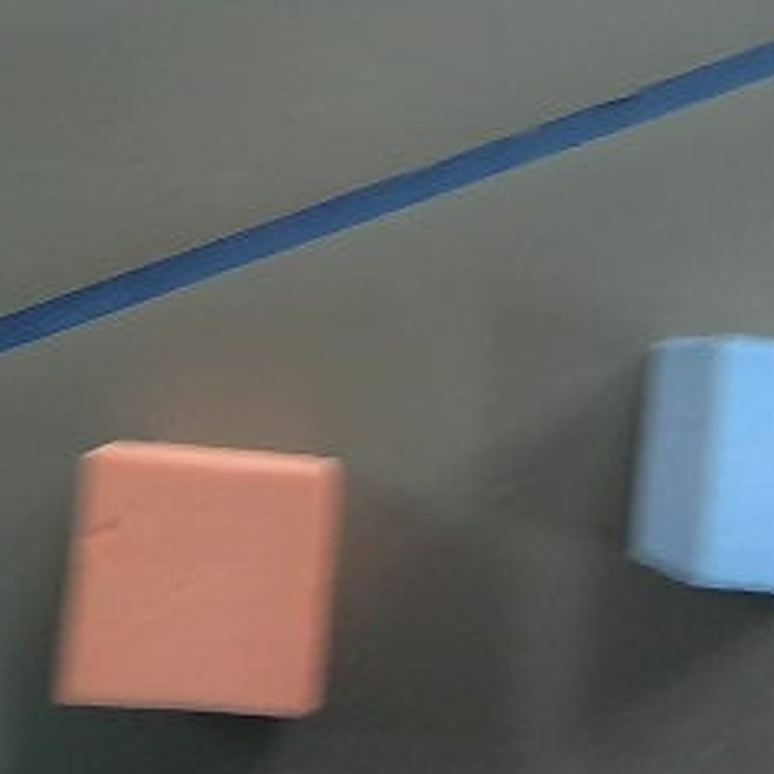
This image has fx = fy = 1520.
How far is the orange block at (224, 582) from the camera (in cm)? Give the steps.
True size ≈ 6.6 cm
Edge pixels: (69, 569), (332, 592)
Apparent size = √((332 − 69)² + (592 − 569)²) = 264 px
Depth = focal length × true size / apparent size = 1520 × 6.6 / 264 = 38.0 cm
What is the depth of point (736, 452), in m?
0.39
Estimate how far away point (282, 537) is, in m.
0.38
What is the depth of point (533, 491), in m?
0.44
